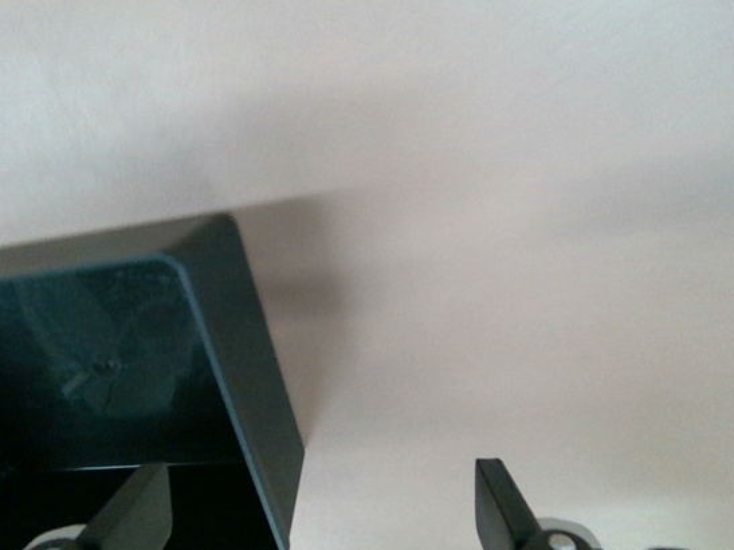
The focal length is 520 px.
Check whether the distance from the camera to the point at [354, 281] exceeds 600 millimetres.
no
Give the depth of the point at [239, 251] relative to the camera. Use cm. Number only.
35.2
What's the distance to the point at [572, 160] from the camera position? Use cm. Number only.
32.1
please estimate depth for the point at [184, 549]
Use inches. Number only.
14.2
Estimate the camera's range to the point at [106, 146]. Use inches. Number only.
13.9
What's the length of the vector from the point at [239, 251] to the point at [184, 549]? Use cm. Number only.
21.5
